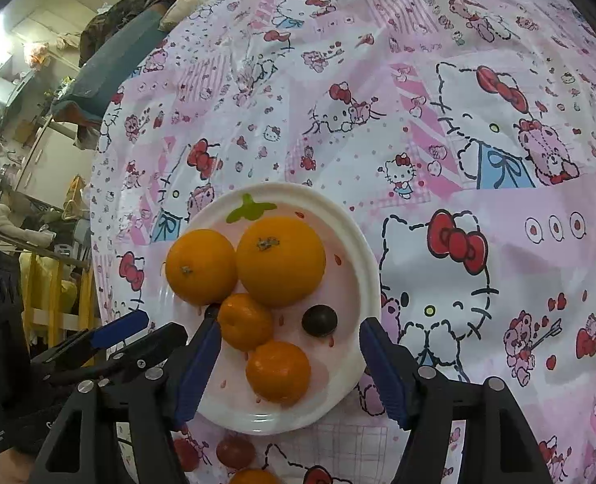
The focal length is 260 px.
the point at (x=448, y=135) distance from lens	16.1 cm
camera range to the pink cartoon-cat cloth seen at (x=466, y=155)	15.1 cm
direct distance the point at (x=445, y=254)–the pink cartoon-cat cloth seen at (x=466, y=155)	7.8 cm
camera-to-point at (x=236, y=89) distance	29.7 cm
depth of the point at (x=96, y=115)	31.7 cm
